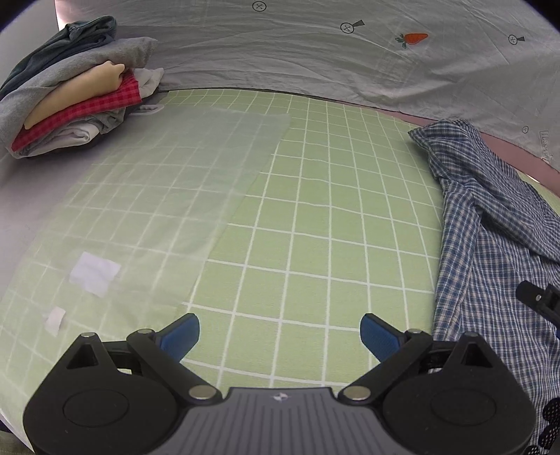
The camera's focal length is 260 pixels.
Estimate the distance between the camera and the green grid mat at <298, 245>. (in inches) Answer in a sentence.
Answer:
The estimated depth of the green grid mat at <298, 245> from the camera is 10.0 inches.
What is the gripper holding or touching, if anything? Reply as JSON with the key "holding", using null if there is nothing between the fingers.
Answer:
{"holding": null}
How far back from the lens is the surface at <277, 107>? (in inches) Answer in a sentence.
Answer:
From the look of it, the surface at <277, 107> is 17.7 inches from the camera.
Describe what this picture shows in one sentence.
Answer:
A black two-fingered gripper is over a light green surface with a white grid, with a dark blue patterned garment on the right and a pile of folded cloth at the upper left.
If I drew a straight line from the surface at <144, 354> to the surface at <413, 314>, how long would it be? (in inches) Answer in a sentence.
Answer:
Going straight from the surface at <144, 354> to the surface at <413, 314> covers 8.8 inches.
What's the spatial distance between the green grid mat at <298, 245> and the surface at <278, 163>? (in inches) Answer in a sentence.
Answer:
The surface at <278, 163> lies at a distance from the green grid mat at <298, 245> of about 5.5 inches.
